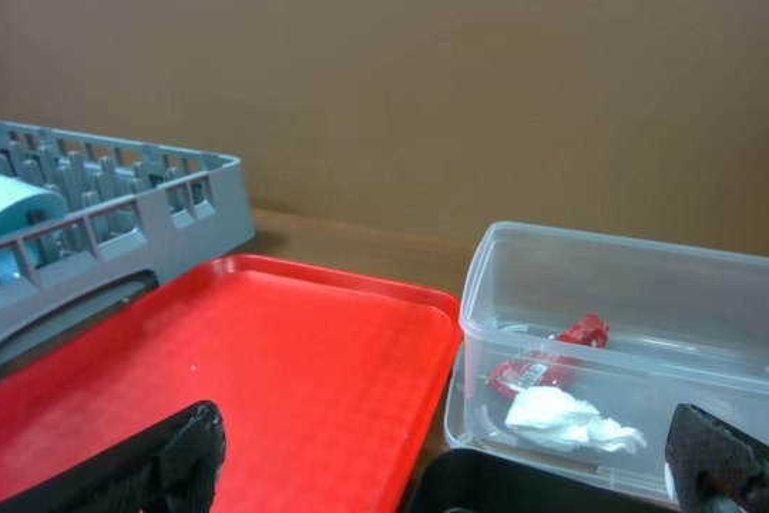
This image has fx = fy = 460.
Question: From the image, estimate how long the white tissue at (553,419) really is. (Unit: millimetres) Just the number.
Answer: 71

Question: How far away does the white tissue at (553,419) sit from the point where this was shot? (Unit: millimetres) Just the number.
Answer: 295

